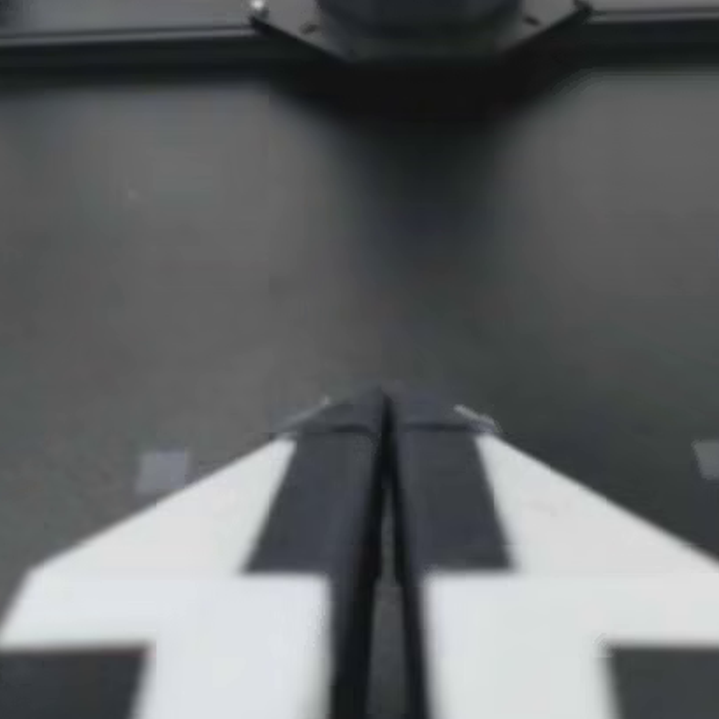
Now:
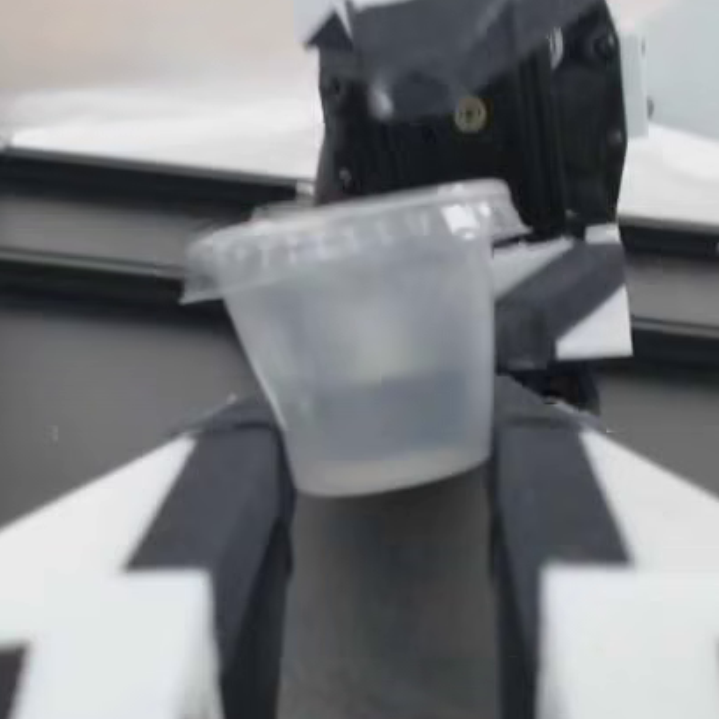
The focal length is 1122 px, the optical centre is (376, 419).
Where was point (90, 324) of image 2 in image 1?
[138, 92]
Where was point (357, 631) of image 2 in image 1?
[402, 324]
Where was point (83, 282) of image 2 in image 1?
[124, 53]
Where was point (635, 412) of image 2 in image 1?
[624, 100]
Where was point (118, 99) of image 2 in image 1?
out of view
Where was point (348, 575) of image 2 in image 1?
[390, 281]
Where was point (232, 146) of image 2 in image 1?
out of view
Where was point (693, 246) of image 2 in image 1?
out of view
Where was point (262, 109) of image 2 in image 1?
out of view
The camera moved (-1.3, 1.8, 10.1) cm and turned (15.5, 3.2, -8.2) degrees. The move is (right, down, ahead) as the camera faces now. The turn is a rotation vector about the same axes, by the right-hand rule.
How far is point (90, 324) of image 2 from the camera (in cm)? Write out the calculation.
Same point in image 1: (138, 92)
Lens distortion: small
Corrected for the turn = (138, 92) rotated by (-15.5, -3.2, 8.2) degrees = (110, 368)
Parallax in y = 368 − 324 = 44 px
Pixels from centre = 368 − 419 = -51 px
Depth = (focal length × move down − pixels from centre × move ahead) ÷ parallax = (1122 × 1.8 − (-51) × 10.1) ÷ 44 = (2019.6 − (-515.1)) ÷ 44 = 2534.7 ÷ 44 = 57.6 cm
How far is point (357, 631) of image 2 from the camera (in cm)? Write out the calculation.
Same point in image 1: (402, 324)
Lens distortion: small
Corrected for the turn = (402, 324) rotated by (-15.5, -3.2, 8.2) degrees = (331, 629)
Parallax in x = 331 − 357 = -26 px
Pixels from centre = 331 − 376 = -45 px
Depth = (focal length × move right − pixels from centre × move ahead) ÷ parallax = (1122 × (-1.3) − (-45) × 10.1) ÷ (-26) = (-1458.6 − (-454.5)) ÷ (-26) = -1004.1 ÷ (-26) = 38.6 cm
